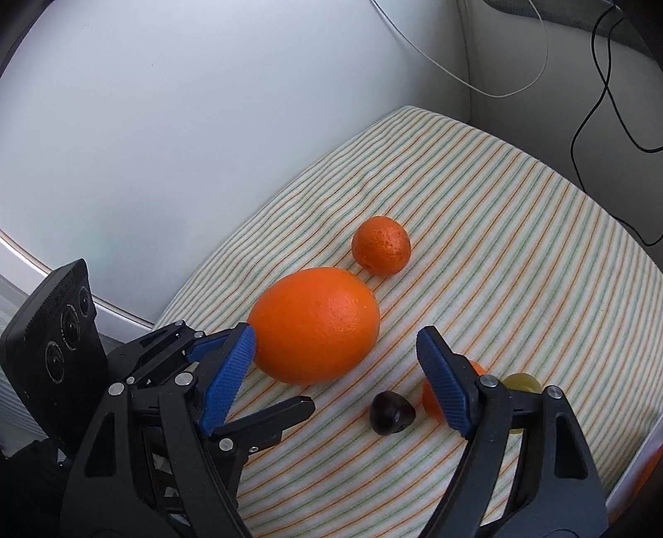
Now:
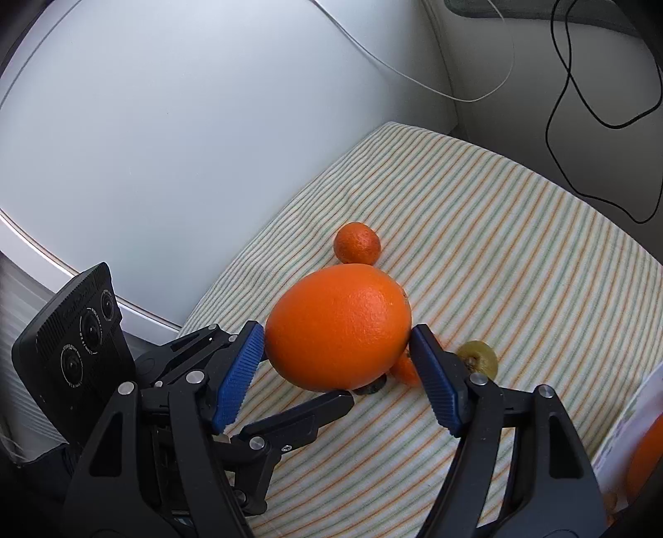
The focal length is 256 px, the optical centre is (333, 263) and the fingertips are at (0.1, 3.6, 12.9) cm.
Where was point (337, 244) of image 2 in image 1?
[358, 242]
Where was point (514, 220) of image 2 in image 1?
[556, 234]
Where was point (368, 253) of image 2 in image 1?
[399, 257]
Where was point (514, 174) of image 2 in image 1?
[553, 181]
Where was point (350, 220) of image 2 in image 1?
[367, 212]
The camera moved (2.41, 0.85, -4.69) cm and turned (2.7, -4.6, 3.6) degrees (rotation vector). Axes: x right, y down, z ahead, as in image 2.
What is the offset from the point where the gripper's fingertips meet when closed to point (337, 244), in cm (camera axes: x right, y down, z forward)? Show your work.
Same point in image 1: (358, 242)
Lens distortion: small
Without the rotation = (358, 242) rotated by (-2.7, 4.6, -3.6) degrees = (378, 252)
Parallax in x = 378 - 337 = 41 px
Pixels from centre = 378 - 333 = 45 px
Depth = (focal length × move right - pixels from centre × move ahead) / parallax = (256 × 2.41 - 45 × (-4.69)) / 41 = (616.96 - (-211.05)) / 41 = 828.01 / 41 = 20.2 cm
Right of the camera = (x - centre x) × depth / focal length = (337 - 333) × 20.2 / 256 = 0.3 cm
Down from the camera = (y - centre y) × depth / focal length = (244 - 263) × 20.2 / 256 = -1.5 cm
Offset = (right, down, depth) - fingertips = (0.3, -1.5, 20.2) - (0.1, 3.6, 12.9) = (0.2, -5.1, 7.3) cm
Would closing now pinch that exact spot? no
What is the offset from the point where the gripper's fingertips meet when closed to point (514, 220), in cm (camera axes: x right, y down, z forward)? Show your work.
Same point in image 1: (556, 234)
Lens distortion: too large to triangulate
Depth ≈ 16.5 cm
Right of the camera ≈ 14.5 cm
Down from the camera ≈ -3.4 cm
Offset = (right, down, depth) - fingertips = (14.5, -3.4, 16.5) - (0.1, 3.6, 12.9) = (14.4, -7.0, 3.6) cm
Would closing now pinch that exact spot? no
